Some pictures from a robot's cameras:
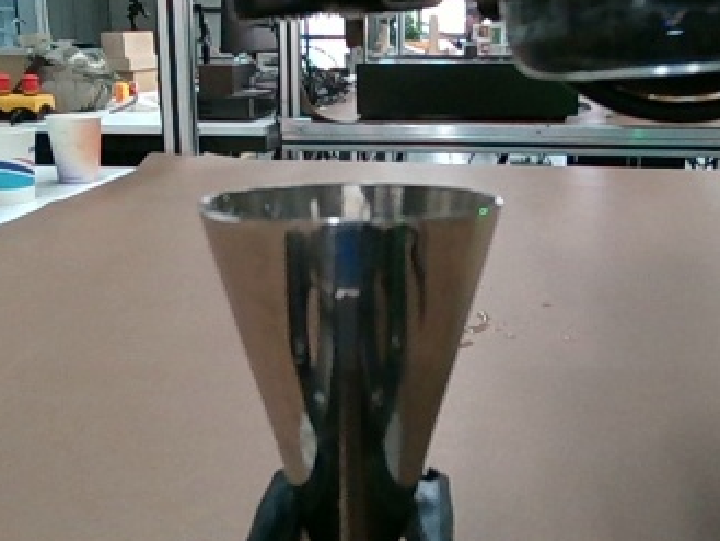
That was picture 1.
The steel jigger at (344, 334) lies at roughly 12 cm from the camera.
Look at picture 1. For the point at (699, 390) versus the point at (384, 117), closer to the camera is the point at (699, 390).
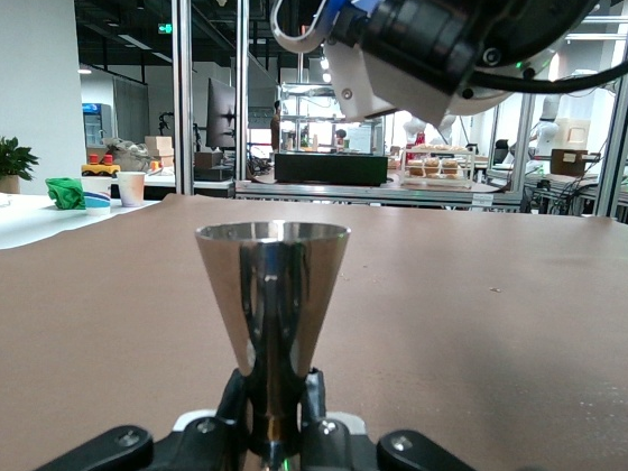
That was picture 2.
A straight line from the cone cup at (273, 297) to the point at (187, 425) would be 4 cm long.
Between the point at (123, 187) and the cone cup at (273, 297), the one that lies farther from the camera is the point at (123, 187).
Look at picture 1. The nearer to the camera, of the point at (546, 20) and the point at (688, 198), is the point at (546, 20).
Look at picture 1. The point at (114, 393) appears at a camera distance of 46 cm.
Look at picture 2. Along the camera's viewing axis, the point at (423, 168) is 213 cm out.
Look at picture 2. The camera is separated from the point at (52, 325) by 38 cm.
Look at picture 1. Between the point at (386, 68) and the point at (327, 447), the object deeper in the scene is the point at (386, 68).
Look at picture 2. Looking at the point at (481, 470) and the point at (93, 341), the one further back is the point at (93, 341).
